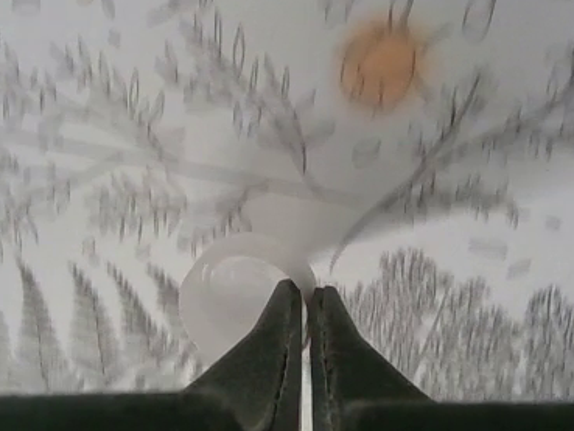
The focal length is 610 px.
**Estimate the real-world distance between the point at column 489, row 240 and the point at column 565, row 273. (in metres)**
Straight line: 0.021 meters.

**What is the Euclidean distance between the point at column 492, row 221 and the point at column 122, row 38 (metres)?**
Just about 0.101 meters.

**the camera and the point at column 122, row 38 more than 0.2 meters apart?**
No.

